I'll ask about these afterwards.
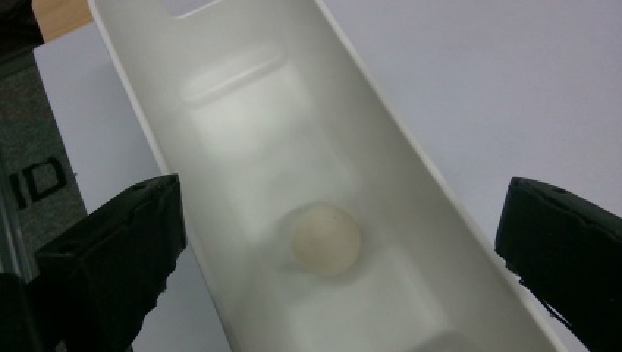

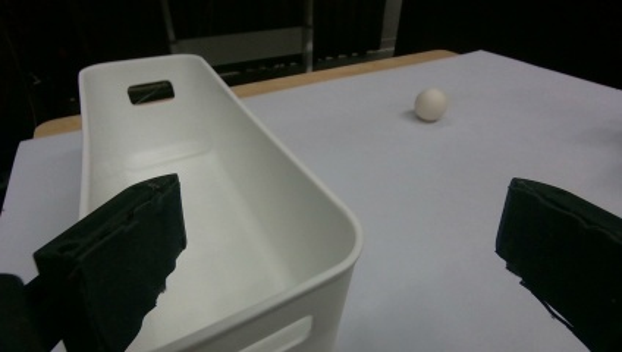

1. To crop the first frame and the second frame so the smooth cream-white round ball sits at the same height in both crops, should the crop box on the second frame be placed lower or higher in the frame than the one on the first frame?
higher
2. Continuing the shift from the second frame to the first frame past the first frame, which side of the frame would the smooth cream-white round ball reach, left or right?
left
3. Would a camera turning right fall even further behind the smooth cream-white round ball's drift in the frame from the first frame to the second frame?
no
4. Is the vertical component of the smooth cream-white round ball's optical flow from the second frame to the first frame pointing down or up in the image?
down
